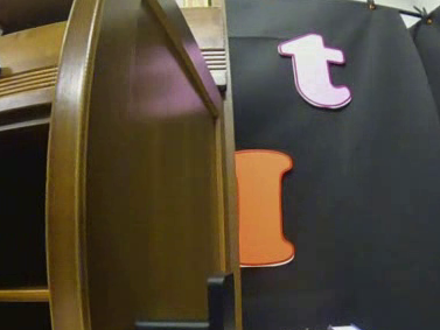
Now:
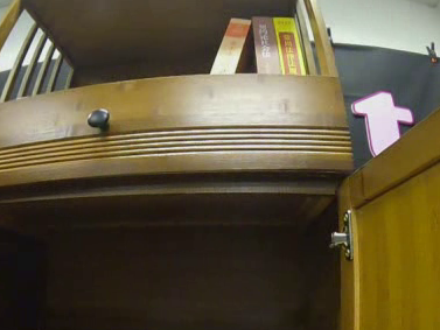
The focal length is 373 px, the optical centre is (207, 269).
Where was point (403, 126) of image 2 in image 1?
[333, 66]
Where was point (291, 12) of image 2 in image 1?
out of view
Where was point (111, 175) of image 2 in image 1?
[0, 112]
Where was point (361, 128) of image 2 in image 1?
[287, 68]
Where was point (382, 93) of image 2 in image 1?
[311, 35]
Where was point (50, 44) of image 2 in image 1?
out of view
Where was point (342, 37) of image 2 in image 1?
out of view
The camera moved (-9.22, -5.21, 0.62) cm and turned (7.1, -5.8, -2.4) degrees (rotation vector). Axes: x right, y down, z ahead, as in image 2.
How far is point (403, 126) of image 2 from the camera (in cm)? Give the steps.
Match in image 1: (333, 66)
Lens distortion: too large to triangulate
Depth by eye ≈ 84.5 cm
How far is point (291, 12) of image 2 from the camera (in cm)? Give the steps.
Match in image 1: out of view, so can't triangulate
Depth by eye ≈ 62.3 cm
